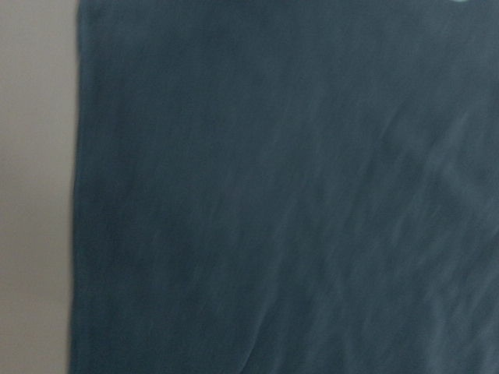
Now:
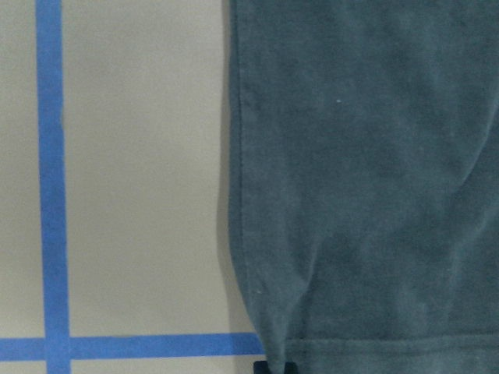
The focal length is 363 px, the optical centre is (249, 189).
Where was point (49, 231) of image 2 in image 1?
out of view
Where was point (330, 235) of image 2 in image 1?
out of view
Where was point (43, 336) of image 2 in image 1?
out of view
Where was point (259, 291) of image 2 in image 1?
out of view
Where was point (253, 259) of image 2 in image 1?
out of view
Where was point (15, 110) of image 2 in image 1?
out of view
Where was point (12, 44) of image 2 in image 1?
out of view
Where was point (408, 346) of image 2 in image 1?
out of view
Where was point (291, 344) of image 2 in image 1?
out of view
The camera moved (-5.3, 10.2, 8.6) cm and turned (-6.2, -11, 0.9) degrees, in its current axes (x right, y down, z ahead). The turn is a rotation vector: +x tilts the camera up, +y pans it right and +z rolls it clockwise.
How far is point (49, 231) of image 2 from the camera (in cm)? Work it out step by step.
Same point in image 1: out of view, so can't triangulate
Depth by eye ≈ 14.9 cm
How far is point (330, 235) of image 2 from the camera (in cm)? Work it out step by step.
Same point in image 1: out of view, so can't triangulate
Depth by eye ≈ 15.7 cm
